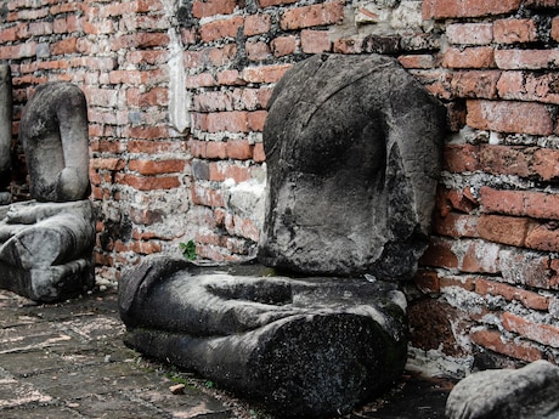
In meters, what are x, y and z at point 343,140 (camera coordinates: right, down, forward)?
(0.24, -0.26, 3.92)

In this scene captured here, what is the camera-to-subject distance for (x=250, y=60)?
4.97 metres

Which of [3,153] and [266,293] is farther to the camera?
[3,153]

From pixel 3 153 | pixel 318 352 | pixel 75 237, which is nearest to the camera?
pixel 318 352

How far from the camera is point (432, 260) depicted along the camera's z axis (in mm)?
3987

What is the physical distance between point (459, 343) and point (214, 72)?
2103 millimetres

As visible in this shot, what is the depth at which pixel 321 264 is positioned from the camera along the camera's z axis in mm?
4009

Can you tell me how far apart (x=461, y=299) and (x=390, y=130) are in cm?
69

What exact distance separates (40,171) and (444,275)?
10.2 ft

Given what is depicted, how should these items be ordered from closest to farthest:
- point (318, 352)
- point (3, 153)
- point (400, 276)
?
point (318, 352), point (400, 276), point (3, 153)

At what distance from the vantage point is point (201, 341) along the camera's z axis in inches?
149

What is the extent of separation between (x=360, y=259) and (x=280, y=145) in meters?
0.59

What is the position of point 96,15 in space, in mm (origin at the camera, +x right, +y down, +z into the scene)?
(-1067, -1134, 5959)

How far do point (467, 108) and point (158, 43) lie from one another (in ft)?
7.82

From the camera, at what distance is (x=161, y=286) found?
4117 mm

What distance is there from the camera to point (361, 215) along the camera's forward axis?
3.99m

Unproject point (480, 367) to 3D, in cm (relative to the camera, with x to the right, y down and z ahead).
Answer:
(74, 58, 378)

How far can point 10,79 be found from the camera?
7208 millimetres

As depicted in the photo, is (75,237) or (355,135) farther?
(75,237)

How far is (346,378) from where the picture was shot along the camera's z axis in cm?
339

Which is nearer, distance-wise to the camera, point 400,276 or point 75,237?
point 400,276

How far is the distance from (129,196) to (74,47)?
1.28 m

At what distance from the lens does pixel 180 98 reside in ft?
18.4
